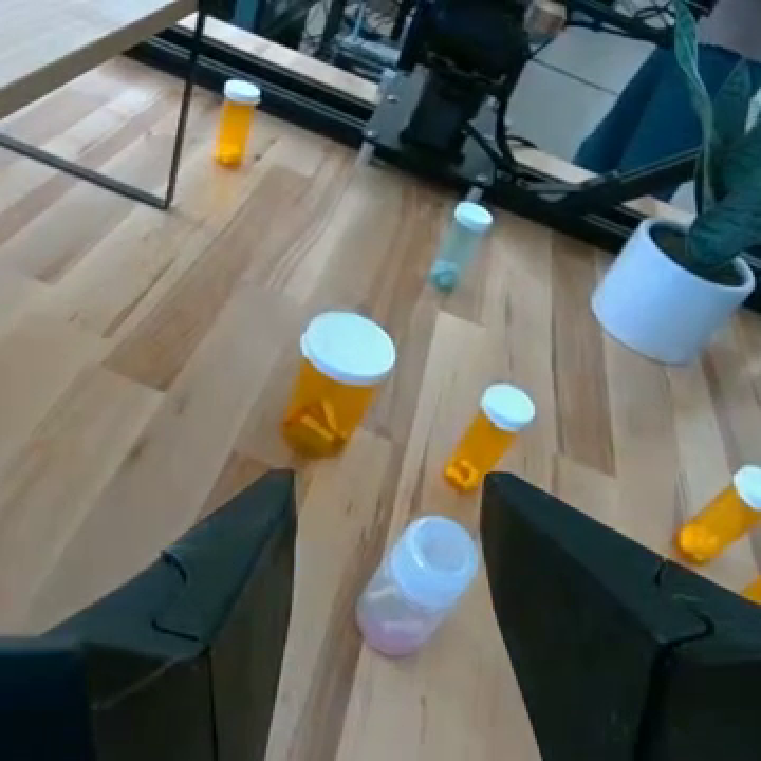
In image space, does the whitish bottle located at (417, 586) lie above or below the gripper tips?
below
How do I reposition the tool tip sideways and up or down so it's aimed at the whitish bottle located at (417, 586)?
right: 0.8 inches, down: 4.2 inches
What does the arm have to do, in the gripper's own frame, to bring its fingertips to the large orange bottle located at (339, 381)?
left: 0.4 inches, down: 2.1 inches, forward: 8.2 inches
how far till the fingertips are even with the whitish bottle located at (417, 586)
4.9 inches
